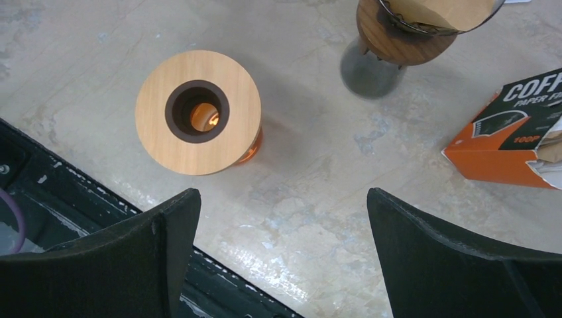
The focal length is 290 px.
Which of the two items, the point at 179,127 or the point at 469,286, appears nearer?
the point at 469,286

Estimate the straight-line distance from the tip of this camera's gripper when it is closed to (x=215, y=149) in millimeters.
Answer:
136

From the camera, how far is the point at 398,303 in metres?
0.11

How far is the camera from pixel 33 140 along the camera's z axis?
1.362 feet

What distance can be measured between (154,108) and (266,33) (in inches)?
8.96

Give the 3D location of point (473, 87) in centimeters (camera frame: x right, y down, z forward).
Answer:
(27.0, -11.1, 41.1)

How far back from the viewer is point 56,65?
0.42 metres

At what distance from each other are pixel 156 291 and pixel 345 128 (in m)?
0.35

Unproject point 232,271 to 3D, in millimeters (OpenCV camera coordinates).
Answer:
(-75, 148, 396)

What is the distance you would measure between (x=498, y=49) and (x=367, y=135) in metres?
0.23

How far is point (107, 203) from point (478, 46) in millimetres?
579

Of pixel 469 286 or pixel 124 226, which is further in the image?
pixel 124 226

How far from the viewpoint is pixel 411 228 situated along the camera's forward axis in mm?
98

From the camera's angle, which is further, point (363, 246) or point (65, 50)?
point (65, 50)

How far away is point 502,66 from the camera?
0.41m

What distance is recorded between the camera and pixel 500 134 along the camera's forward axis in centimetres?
32.2

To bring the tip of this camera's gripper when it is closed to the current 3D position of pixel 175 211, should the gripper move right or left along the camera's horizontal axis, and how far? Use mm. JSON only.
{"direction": "left", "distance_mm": 43}

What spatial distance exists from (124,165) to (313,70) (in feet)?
1.00

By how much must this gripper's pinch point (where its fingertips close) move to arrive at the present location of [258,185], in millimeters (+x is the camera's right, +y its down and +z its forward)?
(-37, 16, 255)

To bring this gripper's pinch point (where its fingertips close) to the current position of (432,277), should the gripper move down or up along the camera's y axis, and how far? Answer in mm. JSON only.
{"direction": "down", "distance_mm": 18}

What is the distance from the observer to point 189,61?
10.79 inches

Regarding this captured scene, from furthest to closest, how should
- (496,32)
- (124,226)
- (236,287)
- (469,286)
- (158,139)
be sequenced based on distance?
1. (496,32)
2. (236,287)
3. (158,139)
4. (124,226)
5. (469,286)

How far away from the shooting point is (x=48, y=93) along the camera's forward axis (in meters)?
0.42

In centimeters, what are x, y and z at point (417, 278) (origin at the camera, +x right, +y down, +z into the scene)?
(4.3, 3.7, 9.3)

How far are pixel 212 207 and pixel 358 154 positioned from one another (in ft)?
0.72

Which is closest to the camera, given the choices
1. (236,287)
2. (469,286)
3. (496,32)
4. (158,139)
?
(469,286)

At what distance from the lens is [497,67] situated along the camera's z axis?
413 millimetres
